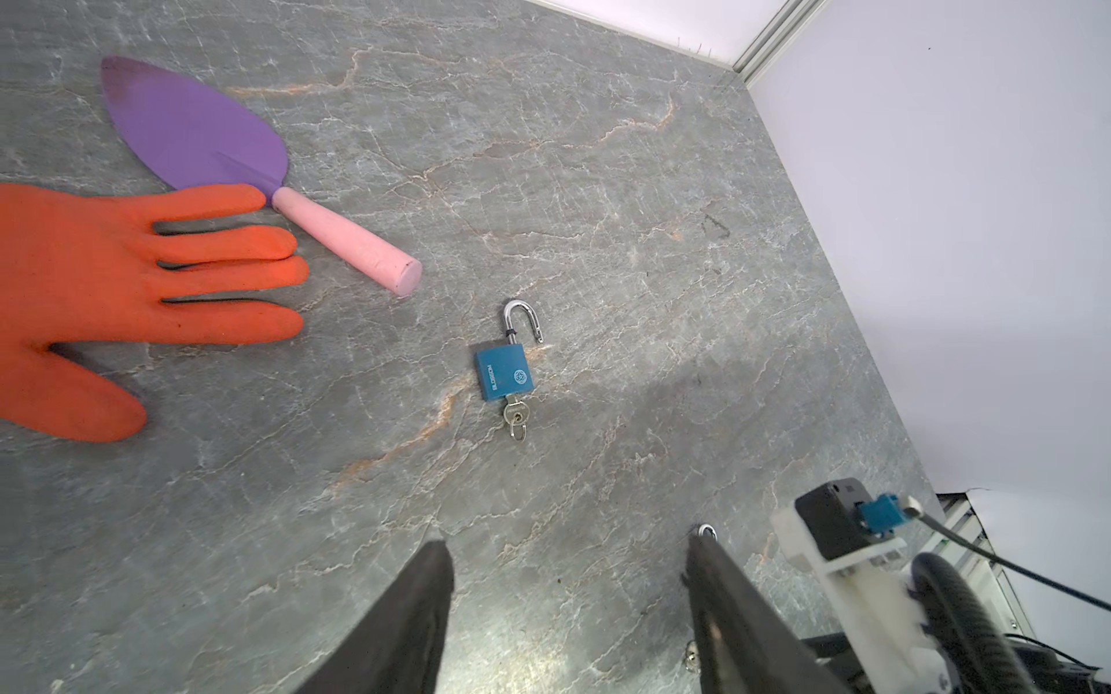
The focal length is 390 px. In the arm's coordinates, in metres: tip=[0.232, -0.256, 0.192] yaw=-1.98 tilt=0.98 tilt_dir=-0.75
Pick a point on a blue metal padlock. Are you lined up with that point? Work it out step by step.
Blue metal padlock: pixel (503, 365)
Spot straight below the gripper: (427, 549)
Error right in the picture: about 0.036 m
Error up in the picture: about 0.114 m
Picture right, in the arm's axes = (cos(yaw), sin(yaw)) = (cos(-1.98), sin(-1.98)) = (-0.398, -0.917)
Picture up, in the arm's axes = (-sin(yaw), cos(yaw)) = (0.917, -0.398)
Move = error right * picture right + error up * picture up = 0.036 * (-0.398, -0.917) + 0.114 * (0.917, -0.398) = (0.090, -0.078) m
Target = tip + move = (0.232, -0.256) + (0.090, -0.078) = (0.322, -0.334) m
Length of the move = sqrt(0.090^2 + (-0.078)^2) = 0.119 m
Lined up (within 0.02 m)? 0.119 >= 0.02, so no
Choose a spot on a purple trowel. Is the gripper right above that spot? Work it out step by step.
Purple trowel: pixel (194, 133)
Spot straight below the gripper: (427, 549)
Error right in the picture: about -0.176 m
Error up in the picture: about 0.225 m
Picture right, in the arm's axes = (cos(yaw), sin(yaw)) = (cos(-1.98), sin(-1.98)) = (-0.398, -0.917)
Picture up, in the arm's axes = (-sin(yaw), cos(yaw)) = (0.917, -0.398)
Move = error right * picture right + error up * picture up = -0.176 * (-0.398, -0.917) + 0.225 * (0.917, -0.398) = (0.276, 0.072) m
Target = tip + move = (0.232, -0.256) + (0.276, 0.072) = (0.508, -0.184) m
Length of the move = sqrt(0.276^2 + 0.072^2) = 0.285 m
Lined up (within 0.02 m)? 0.285 >= 0.02, so no
